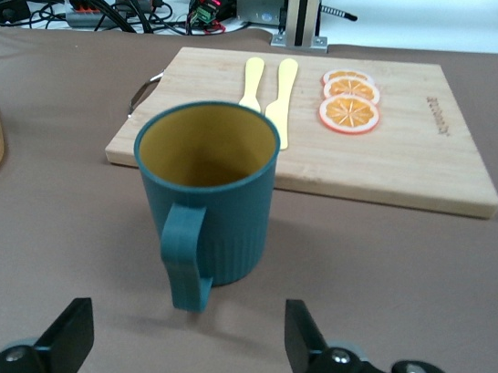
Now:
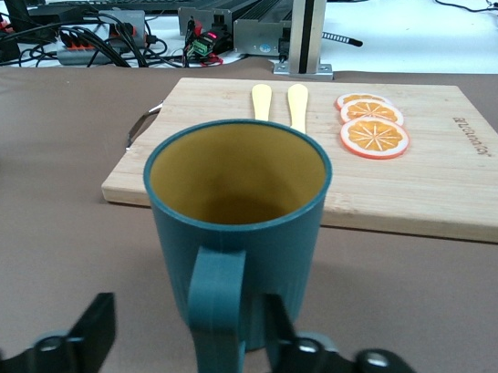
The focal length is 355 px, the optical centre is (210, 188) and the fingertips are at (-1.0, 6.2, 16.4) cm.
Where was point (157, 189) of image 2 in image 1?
[144, 157]
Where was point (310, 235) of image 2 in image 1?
[263, 197]
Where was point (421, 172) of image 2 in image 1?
[384, 148]
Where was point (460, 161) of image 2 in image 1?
[420, 139]
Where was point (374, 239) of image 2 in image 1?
[333, 204]
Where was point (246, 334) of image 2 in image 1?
[212, 271]
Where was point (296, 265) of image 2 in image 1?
[251, 220]
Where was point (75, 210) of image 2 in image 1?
[82, 169]
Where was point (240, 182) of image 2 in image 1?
[217, 152]
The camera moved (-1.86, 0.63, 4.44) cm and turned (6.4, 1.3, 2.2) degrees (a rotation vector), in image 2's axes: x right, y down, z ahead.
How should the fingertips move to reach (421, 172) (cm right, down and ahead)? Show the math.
In image 1: (384, 148)
Lens distortion: small
Without the rotation = (384, 148) rotated by (-6.4, -1.3, -2.2) degrees = (372, 182)
Parallax in x = 372 - 421 = -49 px
Pixels from centre = 372 - 210 = 162 px
Depth = (focal length · move right - pixels from centre · move ahead) / parallax = (355 · (-1.86) - 162 · 4.44) / (-49) = (-660.3 - 719.28) / (-49) = -1379.58 / (-49) = 28.2 cm
Right of the camera ≈ 16.9 cm
Down from the camera ≈ -1.2 cm
From the fingertips = (right, down, depth) - fingertips = (16.9, -1.2, 28.2) - (-1.0, 6.2, 16.4) = (17.9, -7.4, 11.8) cm
Between the fingers? no
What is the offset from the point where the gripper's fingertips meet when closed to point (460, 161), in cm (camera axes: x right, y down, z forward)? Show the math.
In image 1: (420, 139)
Lens distortion: small
Without the rotation = (420, 139) rotated by (-6.4, -1.3, -2.2) degrees = (406, 172)
Parallax in x = 406 - 460 = -54 px
Pixels from centre = 406 - 210 = 196 px
Depth = (focal length · move right - pixels from centre · move ahead) / parallax = (355 · (-1.86) - 196 · 4.44) / (-54) = (-660.3 - 870.24) / (-54) = -1530.54 / (-54) = 28.3 cm
Right of the camera ≈ 20.1 cm
Down from the camera ≈ -2.1 cm
From the fingertips = (right, down, depth) - fingertips = (20.1, -2.1, 28.3) - (-1.0, 6.2, 16.4) = (21.1, -8.3, 11.9) cm
Between the fingers? no
